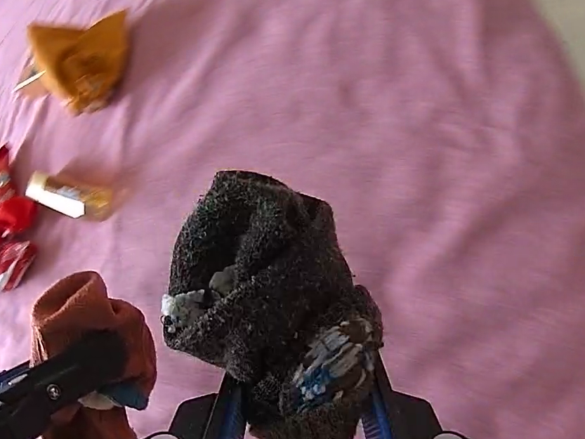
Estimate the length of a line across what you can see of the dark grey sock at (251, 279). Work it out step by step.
Actual size: about 6.3 cm
Edge pixels: (189, 215), (367, 397)
Size in pixels = sqrt((367 - 189)^2 + (397 - 215)^2) = 255 px
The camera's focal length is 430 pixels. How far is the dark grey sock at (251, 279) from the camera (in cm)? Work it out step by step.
Distance from the camera = focal length * actual size / size in pixels = 430 * 6.3 / 255 = 10.6 cm
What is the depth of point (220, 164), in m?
0.316
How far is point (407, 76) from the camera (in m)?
0.279
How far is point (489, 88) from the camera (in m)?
0.257
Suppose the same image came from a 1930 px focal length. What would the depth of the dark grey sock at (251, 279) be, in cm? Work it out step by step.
Distance from the camera = focal length * actual size / size in pixels = 1930 * 6.3 / 255 = 47.7 cm
